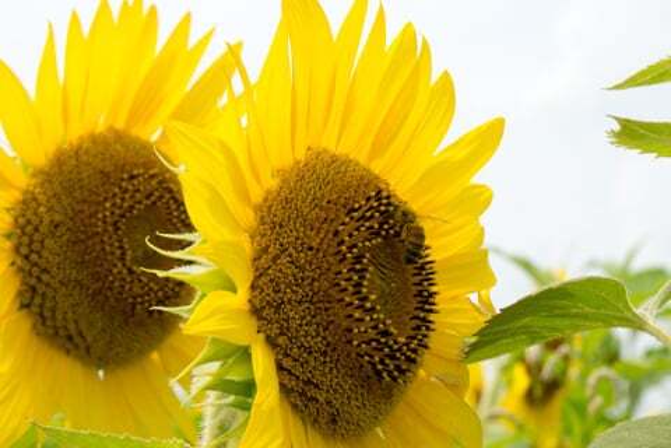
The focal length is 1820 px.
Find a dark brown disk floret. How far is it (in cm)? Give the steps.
Position in the image: (340, 293)
Edges: (323, 150), (357, 433)
Size in the image = sqrt((357 - 323)^2 + (433 - 150)^2) = 285 px
Real size ≈ 10.9 cm
Depth = focal length * real size / size in the image = 1820 * 10.9 / 285 = 69.6 cm
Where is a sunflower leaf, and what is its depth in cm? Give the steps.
Position in the image: (557, 317)
Edges: (467, 349), (628, 297)
Size in the image = sqrt((628 - 467)^2 + (349 - 297)^2) = 169 px
Real size ≈ 6.1 cm
Depth = focal length * real size / size in the image = 1820 * 6.1 / 169 = 65.7 cm
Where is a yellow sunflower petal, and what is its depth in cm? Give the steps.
Position in the image: (277, 100)
Edges: (277, 167), (280, 23)
Size in the image = sqrt((280 - 277)^2 + (167 - 23)^2) = 144 px
Real size ≈ 5.5 cm
Depth = focal length * real size / size in the image = 1820 * 5.5 / 144 = 69.5 cm
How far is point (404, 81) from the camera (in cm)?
72.6
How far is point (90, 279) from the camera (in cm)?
81.3
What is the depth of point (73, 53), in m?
0.813
